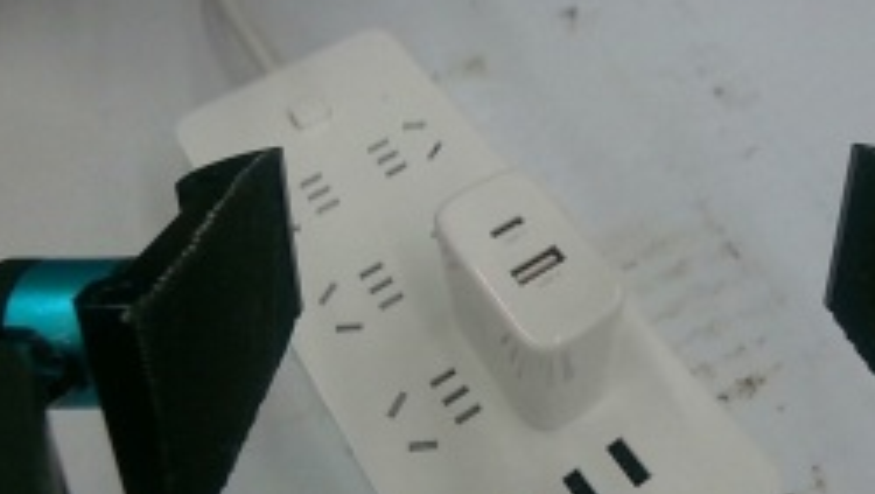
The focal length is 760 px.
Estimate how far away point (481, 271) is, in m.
0.170
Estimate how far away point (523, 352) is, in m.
0.165
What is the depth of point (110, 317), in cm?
7.0
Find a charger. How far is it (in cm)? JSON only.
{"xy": [530, 292], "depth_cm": 16.6}
